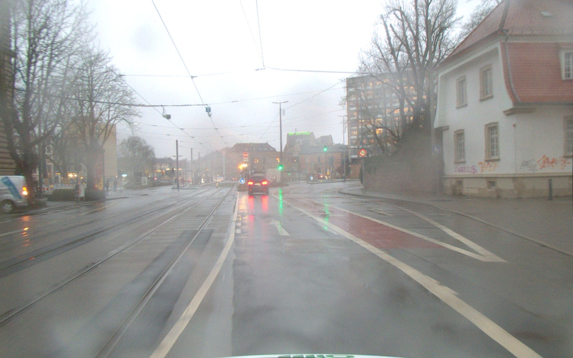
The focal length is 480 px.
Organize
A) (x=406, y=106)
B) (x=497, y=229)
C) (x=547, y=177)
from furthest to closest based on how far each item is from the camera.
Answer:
(x=406, y=106)
(x=547, y=177)
(x=497, y=229)

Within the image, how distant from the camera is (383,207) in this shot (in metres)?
40.7

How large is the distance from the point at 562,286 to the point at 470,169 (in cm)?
2306

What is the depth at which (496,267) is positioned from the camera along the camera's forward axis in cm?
846

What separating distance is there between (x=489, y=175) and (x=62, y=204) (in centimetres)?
2673

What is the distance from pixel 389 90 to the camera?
43.2 meters

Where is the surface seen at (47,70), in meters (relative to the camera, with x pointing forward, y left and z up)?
(26.44, 13.38, 5.53)

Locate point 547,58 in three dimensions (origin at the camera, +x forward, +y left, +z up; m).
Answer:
(24.27, -12.90, 5.67)

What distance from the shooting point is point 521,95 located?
77.5ft

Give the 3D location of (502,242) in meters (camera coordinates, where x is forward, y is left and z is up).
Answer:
(11.41, -5.01, -1.51)

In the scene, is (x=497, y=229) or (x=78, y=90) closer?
(x=497, y=229)

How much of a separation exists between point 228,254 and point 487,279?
15.7 feet

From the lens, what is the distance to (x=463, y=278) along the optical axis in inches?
291

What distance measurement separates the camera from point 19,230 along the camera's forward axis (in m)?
25.6

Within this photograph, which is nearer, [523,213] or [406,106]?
[523,213]

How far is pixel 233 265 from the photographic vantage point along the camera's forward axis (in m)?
8.29

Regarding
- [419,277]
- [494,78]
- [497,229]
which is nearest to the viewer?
[419,277]

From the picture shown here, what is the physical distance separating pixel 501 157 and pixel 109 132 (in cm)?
3271

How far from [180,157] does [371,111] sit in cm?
1731

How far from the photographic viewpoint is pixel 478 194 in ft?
90.6

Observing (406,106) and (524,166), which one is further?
(406,106)

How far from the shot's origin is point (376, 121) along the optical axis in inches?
1859

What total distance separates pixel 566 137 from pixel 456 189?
294 inches
